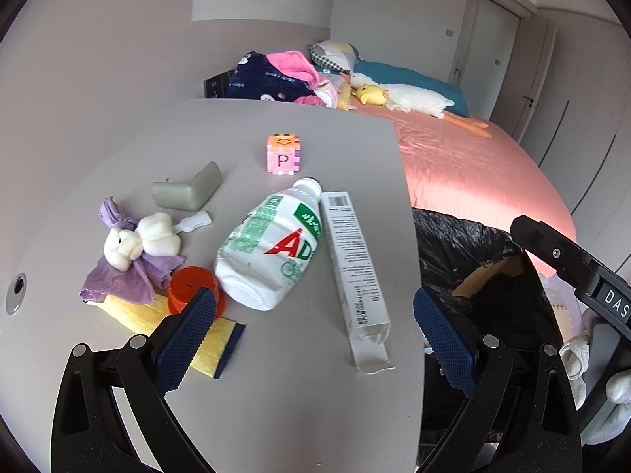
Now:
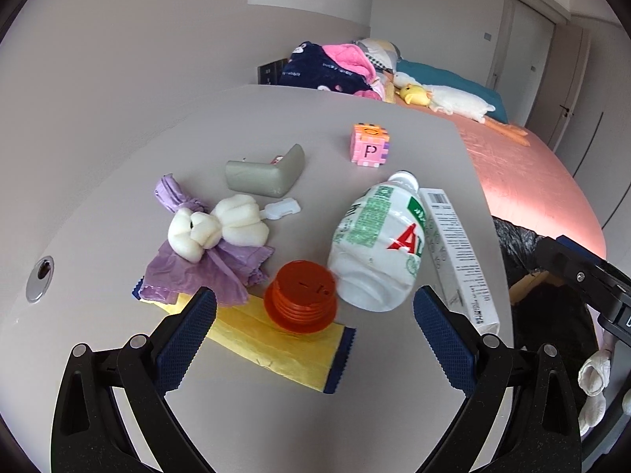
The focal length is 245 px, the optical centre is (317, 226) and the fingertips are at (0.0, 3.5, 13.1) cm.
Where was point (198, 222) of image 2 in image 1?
[124, 238]
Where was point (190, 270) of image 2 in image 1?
[117, 277]
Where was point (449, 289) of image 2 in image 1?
[340, 289]
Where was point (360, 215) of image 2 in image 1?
[247, 224]
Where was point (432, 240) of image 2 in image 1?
[329, 242]
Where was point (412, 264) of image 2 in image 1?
[290, 267]
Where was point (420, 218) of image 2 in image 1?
[309, 222]
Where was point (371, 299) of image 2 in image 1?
[252, 299]
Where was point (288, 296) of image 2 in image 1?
[177, 296]
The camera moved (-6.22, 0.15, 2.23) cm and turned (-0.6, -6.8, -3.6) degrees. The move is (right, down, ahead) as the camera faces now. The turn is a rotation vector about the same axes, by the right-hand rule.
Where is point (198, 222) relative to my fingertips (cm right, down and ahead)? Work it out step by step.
In image 1: (124, 238)
Lens distortion: too large to triangulate
Depth ≈ 16.0 cm
Right of the camera ≈ -8.4 cm
Down from the camera ≈ -0.3 cm
From the fingertips = (right, down, depth) - fingertips = (-8.4, -0.3, 16.0) - (0.0, 3.5, 13.1) = (-8.4, -3.8, 2.9) cm
Is that point where the fingertips would close? no
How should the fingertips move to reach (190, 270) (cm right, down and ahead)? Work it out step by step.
In image 1: (117, 277)
Lens distortion: too large to triangulate
Depth ≈ 13.9 cm
Right of the camera ≈ -8.0 cm
Down from the camera ≈ 2.8 cm
From the fingertips = (right, down, depth) - fingertips = (-8.0, 2.8, 13.9) - (0.0, 3.5, 13.1) = (-8.0, -0.7, 0.8) cm
Is that point where the fingertips would close? no
